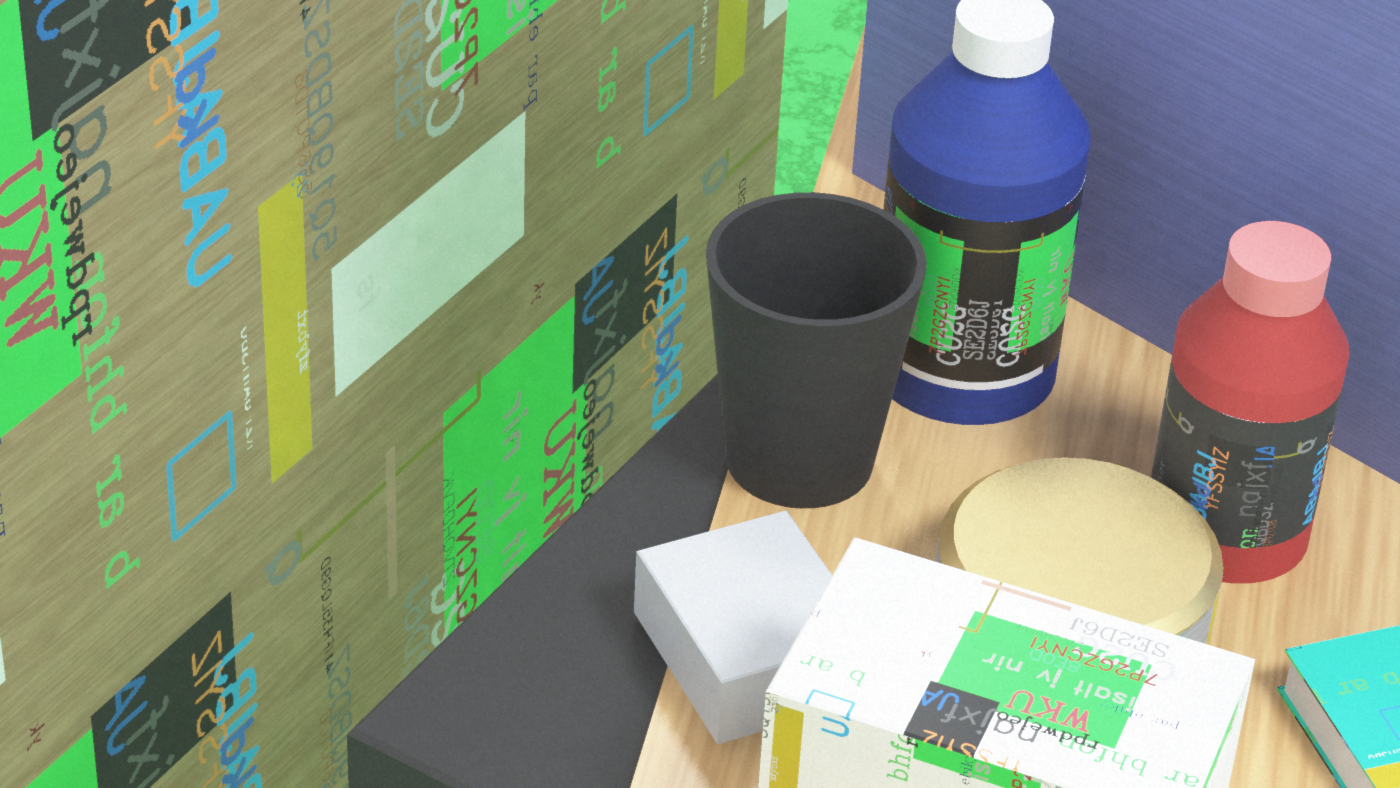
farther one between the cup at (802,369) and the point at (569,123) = The point at (569,123).
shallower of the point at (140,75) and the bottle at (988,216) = The bottle at (988,216).
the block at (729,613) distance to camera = 97.7 cm.
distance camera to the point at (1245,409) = 99.3 cm.
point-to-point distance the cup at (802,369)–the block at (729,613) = 8.1 cm.
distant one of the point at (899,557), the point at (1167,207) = The point at (1167,207).
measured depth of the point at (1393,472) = 107.6 cm.
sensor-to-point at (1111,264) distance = 112.4 cm.
